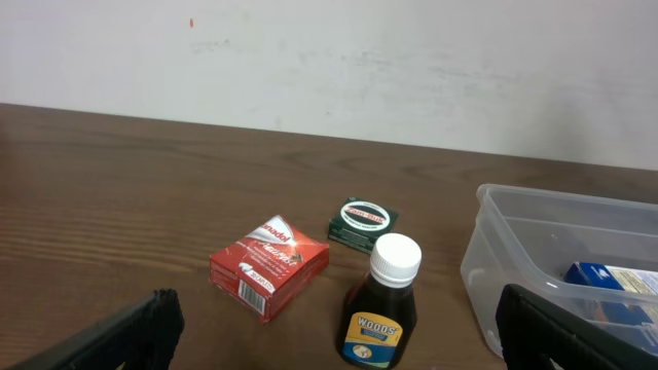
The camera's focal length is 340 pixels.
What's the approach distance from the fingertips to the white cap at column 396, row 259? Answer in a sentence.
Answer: The forward distance from the fingertips along the approach axis to the white cap at column 396, row 259 is 0.091 m.
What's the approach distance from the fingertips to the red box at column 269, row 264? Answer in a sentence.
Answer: The forward distance from the fingertips along the approach axis to the red box at column 269, row 264 is 0.155 m.
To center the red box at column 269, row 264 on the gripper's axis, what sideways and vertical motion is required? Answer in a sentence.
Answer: To center the red box at column 269, row 264 on the tool axis, the gripper moves 0.053 m left and 0.114 m down.
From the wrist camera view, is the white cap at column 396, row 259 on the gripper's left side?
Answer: No.
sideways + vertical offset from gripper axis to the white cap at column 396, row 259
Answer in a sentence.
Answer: In the gripper's frame, pointing the fingers straight at the white cap at column 396, row 259 calls for a shift of 0.039 m right and 0.056 m down.
